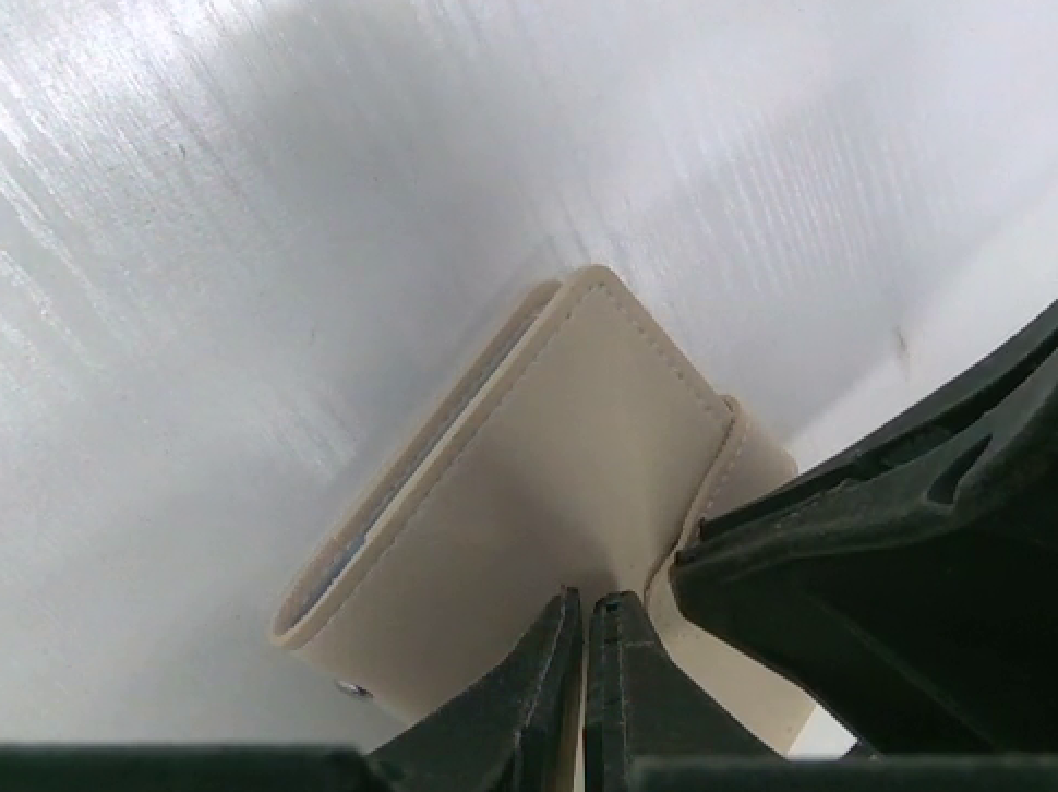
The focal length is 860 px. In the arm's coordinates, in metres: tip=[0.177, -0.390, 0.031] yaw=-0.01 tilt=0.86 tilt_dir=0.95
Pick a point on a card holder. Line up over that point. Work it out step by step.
Card holder: pixel (539, 481)
Spot straight below the gripper: (551, 588)
Error right in the picture ≈ -0.008 m
Error up in the picture ≈ 0.023 m
Picture right, in the arm's axes = (cos(yaw), sin(yaw)) = (cos(-0.01), sin(-0.01)) = (1.000, -0.010)
Picture up, in the arm's axes = (-sin(yaw), cos(yaw)) = (0.010, 1.000)
Move = error right * picture right + error up * picture up = -0.008 * (1.000, -0.010) + 0.023 * (0.010, 1.000) = (-0.008, 0.023) m
Goal = tip + move = (0.177, -0.390) + (-0.008, 0.023) = (0.169, -0.367) m
Length of the move = sqrt((-0.008)^2 + 0.023^2) = 0.024 m
Lined up before the move (within 0.02 m)? 0.024 >= 0.02, so no
